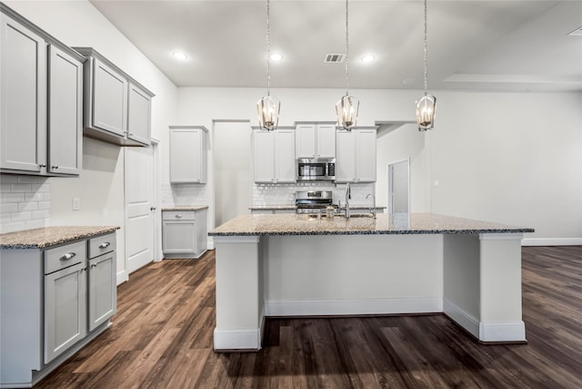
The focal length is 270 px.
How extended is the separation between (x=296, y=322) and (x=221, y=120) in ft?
14.1

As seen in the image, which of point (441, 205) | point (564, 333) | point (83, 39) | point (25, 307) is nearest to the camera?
point (25, 307)

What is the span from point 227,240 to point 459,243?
6.60 feet

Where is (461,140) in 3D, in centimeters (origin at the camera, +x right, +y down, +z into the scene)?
(352, -111, 562)

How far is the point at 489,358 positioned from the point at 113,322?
317cm

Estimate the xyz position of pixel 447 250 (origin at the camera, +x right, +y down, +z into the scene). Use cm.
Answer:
(149, 53, 258)

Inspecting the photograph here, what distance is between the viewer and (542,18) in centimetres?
344

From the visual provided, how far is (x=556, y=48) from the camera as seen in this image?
4199 mm

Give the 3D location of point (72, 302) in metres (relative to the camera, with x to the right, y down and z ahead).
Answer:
(-1.57, 0.78, 1.96)

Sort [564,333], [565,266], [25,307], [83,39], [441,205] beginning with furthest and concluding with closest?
[441,205] > [565,266] > [83,39] > [564,333] > [25,307]

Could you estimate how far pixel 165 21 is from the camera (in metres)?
3.35

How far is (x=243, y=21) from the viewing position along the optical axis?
3350 mm

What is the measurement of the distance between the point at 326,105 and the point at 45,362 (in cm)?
533

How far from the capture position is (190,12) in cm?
317

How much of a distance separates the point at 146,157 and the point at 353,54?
366cm

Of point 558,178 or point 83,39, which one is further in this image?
point 558,178

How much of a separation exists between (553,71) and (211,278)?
6.99 meters

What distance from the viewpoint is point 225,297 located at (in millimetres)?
2088

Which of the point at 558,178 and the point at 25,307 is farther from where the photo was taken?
the point at 558,178

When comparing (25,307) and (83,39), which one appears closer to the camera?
(25,307)

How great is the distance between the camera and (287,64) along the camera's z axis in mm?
4469

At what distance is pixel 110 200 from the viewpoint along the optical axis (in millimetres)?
3398

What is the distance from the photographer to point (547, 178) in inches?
225
